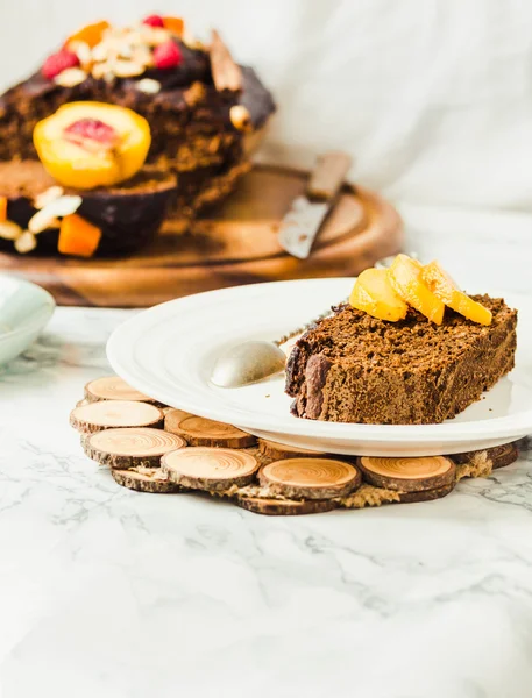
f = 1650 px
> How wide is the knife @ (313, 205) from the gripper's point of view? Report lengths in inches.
about 0.8 in
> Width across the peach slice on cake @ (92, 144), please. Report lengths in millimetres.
about 67 mm
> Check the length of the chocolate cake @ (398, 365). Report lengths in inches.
about 3.8 in
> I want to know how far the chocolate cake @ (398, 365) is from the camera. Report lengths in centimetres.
about 69.0 cm
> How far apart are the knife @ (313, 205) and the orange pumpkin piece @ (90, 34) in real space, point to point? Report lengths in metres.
about 0.199 m
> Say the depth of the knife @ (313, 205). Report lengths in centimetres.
about 99.5 cm
